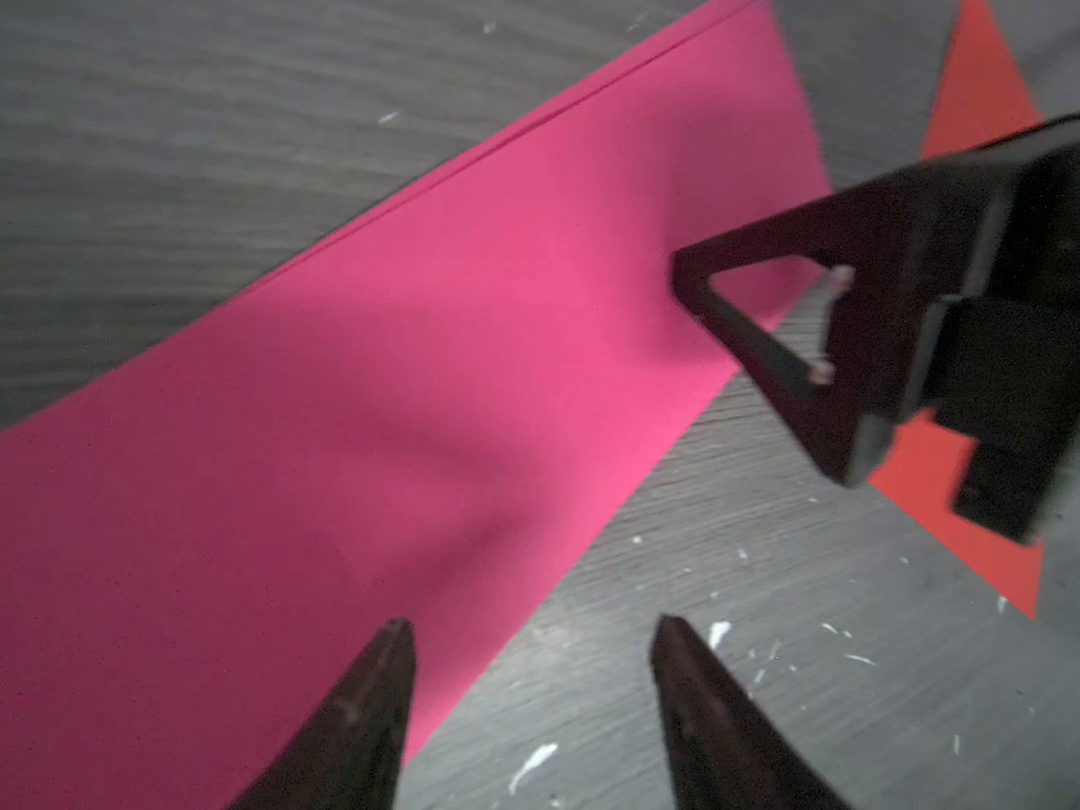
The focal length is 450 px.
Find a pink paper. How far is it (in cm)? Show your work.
Position in the image: (376, 448)
Edges: (267, 276), (495, 654)
Size in the image = √((495 − 267)² + (654 − 276)²) = 441 px
True size ≈ 10.5 cm
Depth = focal length × true size / size in the image = 450 × 10.5 / 441 = 10.7 cm
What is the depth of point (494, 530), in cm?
12.3
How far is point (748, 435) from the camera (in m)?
0.17
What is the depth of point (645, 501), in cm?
14.8
